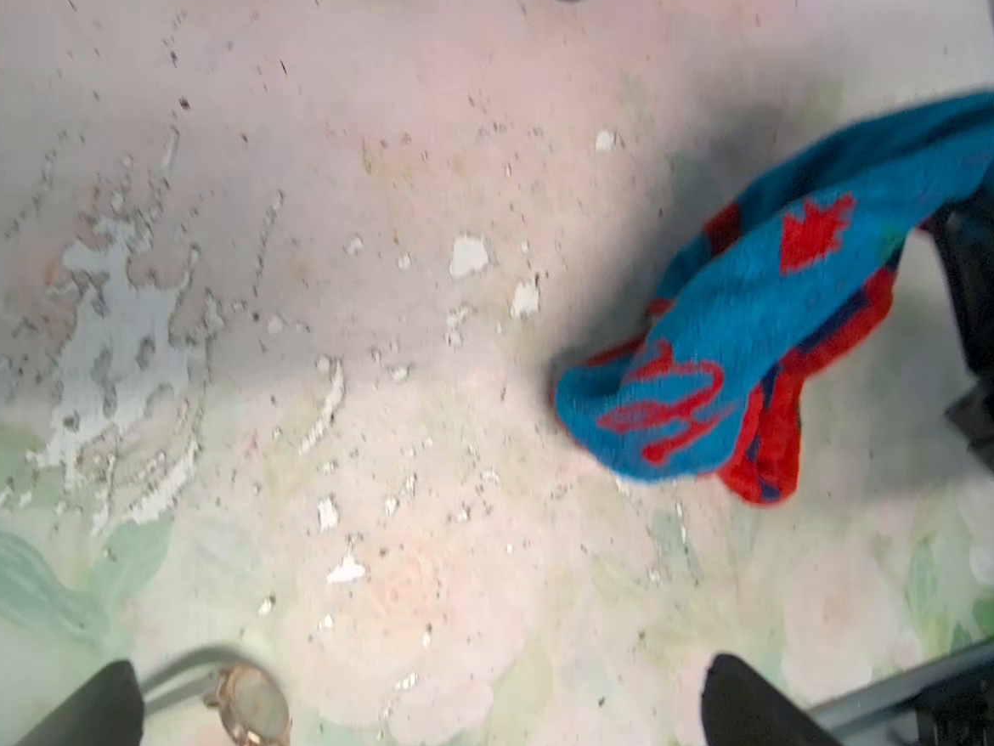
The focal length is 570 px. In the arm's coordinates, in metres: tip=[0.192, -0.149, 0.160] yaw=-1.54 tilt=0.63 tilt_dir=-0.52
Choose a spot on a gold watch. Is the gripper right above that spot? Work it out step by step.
Gold watch: pixel (254, 715)
Spot straight below the gripper: (293, 496)
Error right in the image ≈ -0.015 m
Error up in the image ≈ -0.079 m
Image right, in the arm's axes = (cos(yaw), sin(yaw)) = (cos(-1.54), sin(-1.54)) = (0.031, -1.000)
Image up, in the arm's axes = (-sin(yaw), cos(yaw)) = (1.000, 0.031)
Move = error right × image right + error up × image up = -0.015 × (0.031, -1.000) + (-0.079) × (1.000, 0.031) = (-0.079, 0.013) m
New position = tip + move = (0.192, -0.149) + (-0.079, 0.013) = (0.113, -0.136) m
Length of the move = √((-0.079)² + 0.013²) = 0.080 m
Lined up (within 0.02 m)? 0.080 ≥ 0.02, so no
